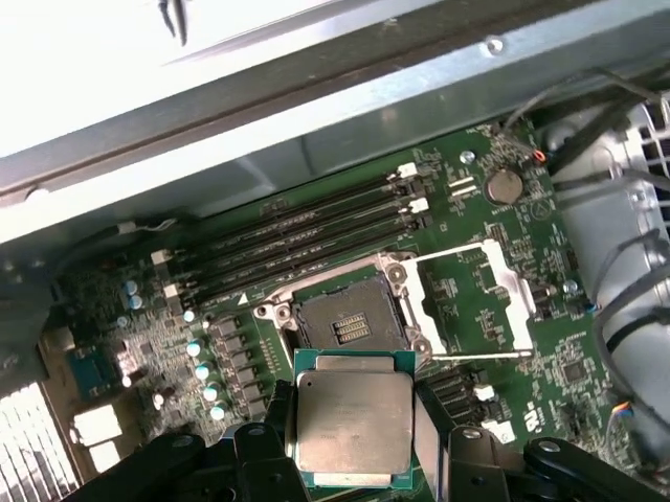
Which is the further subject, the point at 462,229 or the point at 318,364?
the point at 462,229

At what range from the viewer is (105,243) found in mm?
220

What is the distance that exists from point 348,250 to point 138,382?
154mm

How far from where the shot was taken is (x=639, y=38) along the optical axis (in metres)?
0.17

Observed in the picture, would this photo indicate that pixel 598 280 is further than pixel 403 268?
Yes

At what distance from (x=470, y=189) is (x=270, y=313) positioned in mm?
142

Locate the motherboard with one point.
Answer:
(471,263)

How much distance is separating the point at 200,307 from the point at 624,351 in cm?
27.5

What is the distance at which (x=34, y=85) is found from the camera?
0.849 feet

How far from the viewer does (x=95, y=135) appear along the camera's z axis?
98 mm

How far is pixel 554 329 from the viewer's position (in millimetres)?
255

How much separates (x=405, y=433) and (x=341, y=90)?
0.384ft

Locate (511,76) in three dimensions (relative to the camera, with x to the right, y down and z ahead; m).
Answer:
(0.072, -0.073, 0.166)

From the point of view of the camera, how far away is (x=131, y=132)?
0.10 m

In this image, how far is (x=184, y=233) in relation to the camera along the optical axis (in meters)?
0.25

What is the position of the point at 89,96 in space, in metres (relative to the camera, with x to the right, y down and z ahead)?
(-0.154, -0.103, 0.260)

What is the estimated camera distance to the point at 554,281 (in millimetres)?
254

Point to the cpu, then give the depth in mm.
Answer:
(355, 419), 149 mm

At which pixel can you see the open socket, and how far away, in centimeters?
[345,321], 25.2 centimeters

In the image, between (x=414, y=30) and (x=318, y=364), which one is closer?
(x=414, y=30)
